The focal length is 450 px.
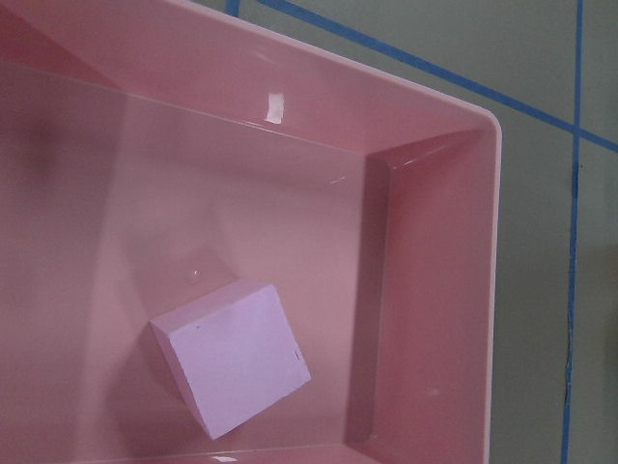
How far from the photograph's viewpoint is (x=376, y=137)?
32.8cm

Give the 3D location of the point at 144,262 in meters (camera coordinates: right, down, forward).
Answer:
(-0.102, 0.018, 0.279)

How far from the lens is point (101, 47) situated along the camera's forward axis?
23.8cm

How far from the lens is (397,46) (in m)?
0.389

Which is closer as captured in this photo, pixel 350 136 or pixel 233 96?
pixel 233 96

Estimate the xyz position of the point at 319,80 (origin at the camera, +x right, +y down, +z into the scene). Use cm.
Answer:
(0.6, -8.7, 25.5)

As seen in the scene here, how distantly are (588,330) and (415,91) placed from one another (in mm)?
378

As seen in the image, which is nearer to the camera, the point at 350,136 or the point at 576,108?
the point at 350,136

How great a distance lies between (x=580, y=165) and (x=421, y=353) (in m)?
0.328

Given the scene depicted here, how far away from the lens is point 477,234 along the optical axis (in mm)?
287

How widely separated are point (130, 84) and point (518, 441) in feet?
1.467

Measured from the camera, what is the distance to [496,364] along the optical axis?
418mm

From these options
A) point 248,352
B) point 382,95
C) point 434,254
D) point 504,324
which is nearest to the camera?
point 248,352

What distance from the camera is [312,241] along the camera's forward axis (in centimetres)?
33.4

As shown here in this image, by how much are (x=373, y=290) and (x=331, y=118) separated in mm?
139

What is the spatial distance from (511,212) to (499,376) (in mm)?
158

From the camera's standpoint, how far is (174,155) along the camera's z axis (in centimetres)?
29.2

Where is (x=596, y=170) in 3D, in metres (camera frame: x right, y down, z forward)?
(0.328, -0.072, 0.510)

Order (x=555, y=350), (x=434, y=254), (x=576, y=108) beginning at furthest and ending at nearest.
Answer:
(x=576, y=108)
(x=555, y=350)
(x=434, y=254)

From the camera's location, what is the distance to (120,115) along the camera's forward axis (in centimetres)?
27.9

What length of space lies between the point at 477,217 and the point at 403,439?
16.5 centimetres

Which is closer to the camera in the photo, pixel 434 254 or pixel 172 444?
pixel 172 444

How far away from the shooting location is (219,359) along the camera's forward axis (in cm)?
23.2
